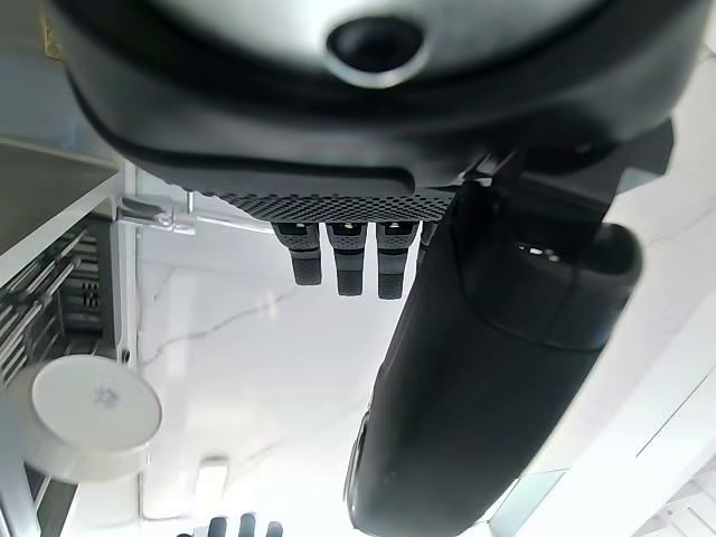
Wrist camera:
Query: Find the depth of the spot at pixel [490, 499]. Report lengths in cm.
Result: Approximately 7.6 cm
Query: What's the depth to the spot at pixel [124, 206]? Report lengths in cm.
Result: Approximately 50.3 cm
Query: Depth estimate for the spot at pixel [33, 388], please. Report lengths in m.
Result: Approximately 0.371 m
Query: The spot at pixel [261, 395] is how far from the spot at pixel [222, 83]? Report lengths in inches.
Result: Approximately 37.2 in
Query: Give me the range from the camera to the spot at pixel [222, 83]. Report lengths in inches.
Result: Approximately 1.9 in
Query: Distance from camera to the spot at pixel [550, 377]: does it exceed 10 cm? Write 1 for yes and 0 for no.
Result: 0
